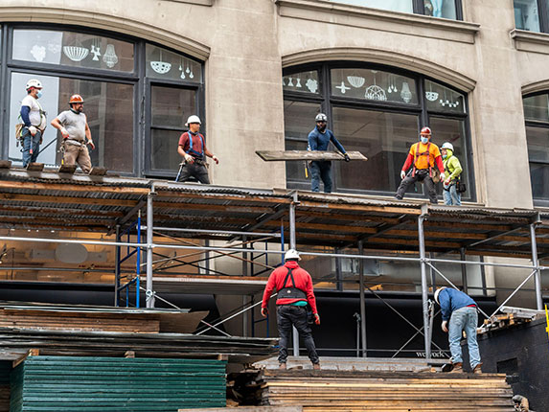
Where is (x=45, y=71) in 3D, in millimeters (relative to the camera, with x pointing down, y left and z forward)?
(-3147, 5352, 21603)

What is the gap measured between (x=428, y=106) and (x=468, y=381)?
36.0 ft

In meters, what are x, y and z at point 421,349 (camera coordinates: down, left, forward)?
(3.57, -3.65, 23.08)

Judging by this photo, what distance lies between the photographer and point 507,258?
24792 mm

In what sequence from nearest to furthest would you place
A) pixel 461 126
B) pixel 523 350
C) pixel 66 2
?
pixel 523 350 → pixel 66 2 → pixel 461 126

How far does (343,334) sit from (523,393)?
18.3 ft

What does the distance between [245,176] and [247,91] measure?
222 centimetres

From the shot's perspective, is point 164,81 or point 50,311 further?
point 164,81

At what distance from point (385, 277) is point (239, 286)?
5.98m

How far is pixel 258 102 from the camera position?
22764mm

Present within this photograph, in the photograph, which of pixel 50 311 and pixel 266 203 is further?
pixel 266 203

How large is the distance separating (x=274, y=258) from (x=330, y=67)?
231 inches

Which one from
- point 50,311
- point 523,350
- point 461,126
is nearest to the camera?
point 50,311

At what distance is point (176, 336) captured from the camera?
14.6 metres

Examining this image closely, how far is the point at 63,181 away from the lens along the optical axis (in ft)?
54.8

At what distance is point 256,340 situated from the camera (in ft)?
49.6

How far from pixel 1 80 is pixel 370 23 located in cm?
970

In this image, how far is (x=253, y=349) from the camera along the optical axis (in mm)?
15069

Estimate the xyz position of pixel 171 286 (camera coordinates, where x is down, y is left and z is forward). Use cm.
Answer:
(159, 203, 1815)

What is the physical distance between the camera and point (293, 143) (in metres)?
23.5

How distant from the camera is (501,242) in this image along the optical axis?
74.0 ft

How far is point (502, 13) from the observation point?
2656 cm
